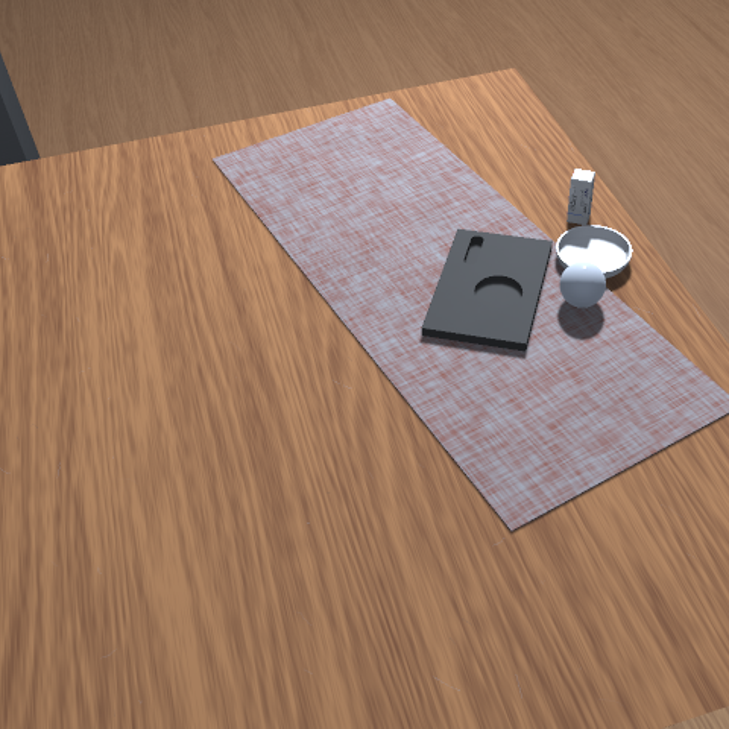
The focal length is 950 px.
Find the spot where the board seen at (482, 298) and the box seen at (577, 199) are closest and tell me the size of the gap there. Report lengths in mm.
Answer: about 49 millimeters
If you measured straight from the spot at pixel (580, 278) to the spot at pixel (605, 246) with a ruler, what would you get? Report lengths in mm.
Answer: about 103 millimeters
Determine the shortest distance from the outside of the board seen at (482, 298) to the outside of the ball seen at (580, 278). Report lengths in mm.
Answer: about 19 millimeters
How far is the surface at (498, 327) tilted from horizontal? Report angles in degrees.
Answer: about 0 deg
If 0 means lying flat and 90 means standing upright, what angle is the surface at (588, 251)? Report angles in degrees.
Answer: about 0 deg
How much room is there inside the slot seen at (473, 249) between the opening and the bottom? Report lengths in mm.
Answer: about 8 millimeters
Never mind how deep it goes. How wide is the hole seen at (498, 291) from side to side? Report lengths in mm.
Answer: about 46 millimeters
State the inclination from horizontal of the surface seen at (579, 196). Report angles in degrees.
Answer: about 90 deg
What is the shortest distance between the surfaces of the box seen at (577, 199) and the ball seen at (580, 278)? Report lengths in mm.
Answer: about 99 millimeters
